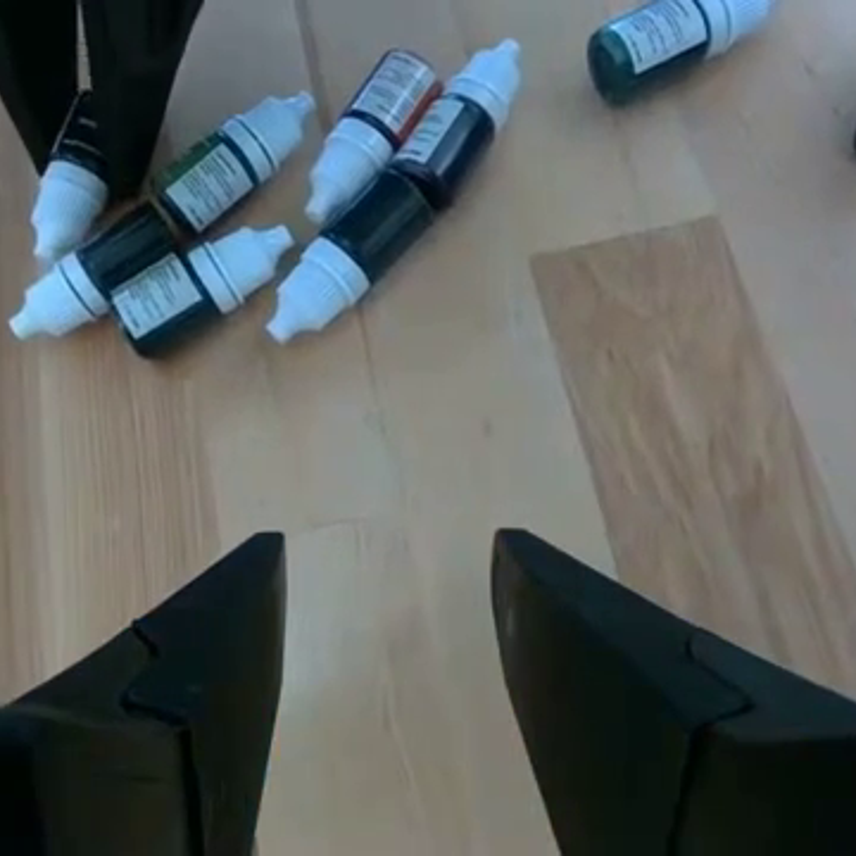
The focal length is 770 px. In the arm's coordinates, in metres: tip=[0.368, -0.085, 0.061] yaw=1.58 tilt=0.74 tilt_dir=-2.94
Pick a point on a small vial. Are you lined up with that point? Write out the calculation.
Small vial: pixel (400, 86)
Going straight down, the gripper lands at: (422, 632)
Gap right in the image ~ 0.002 m
Gap up in the image ~ 0.130 m
Image right, in the arm's axes = (cos(yaw), sin(yaw)) = (cos(1.58), sin(1.58)) = (-0.009, 1.000)
Image up, in the arm's axes = (-sin(yaw), cos(yaw)) = (-1.000, -0.009)
Move = gap right * image right + gap up * image up = 0.002 * (-0.009, 1.000) + 0.130 * (-1.000, -0.009) = (-0.130, 0.001) m
Goal = tip + move = (0.368, -0.085) + (-0.130, 0.001) = (0.238, -0.084) m
Length of the move = sqrt((-0.130)**2 + 0.001**2) = 0.130 m
Lined up (within 0.02 m)? 0.130 >= 0.02, so no
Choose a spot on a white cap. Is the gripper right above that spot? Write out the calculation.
White cap: pixel (326, 284)
Going straight down, the gripper lands at: (422, 632)
Gap right in the image ~ -0.017 m
Gap up in the image ~ 0.079 m
Image right, in the arm's axes = (cos(yaw), sin(yaw)) = (cos(1.58), sin(1.58)) = (-0.009, 1.000)
Image up, in the arm's axes = (-sin(yaw), cos(yaw)) = (-1.000, -0.009)
Move = gap right * image right + gap up * image up = -0.017 * (-0.009, 1.000) + 0.079 * (-1.000, -0.009) = (-0.079, -0.018) m
Goal = tip + move = (0.368, -0.085) + (-0.079, -0.018) = (0.289, -0.103) m
Length of the move = sqrt((-0.079)**2 + (-0.018)**2) = 0.081 m
Lined up (within 0.02 m)? 0.081 >= 0.02, so no
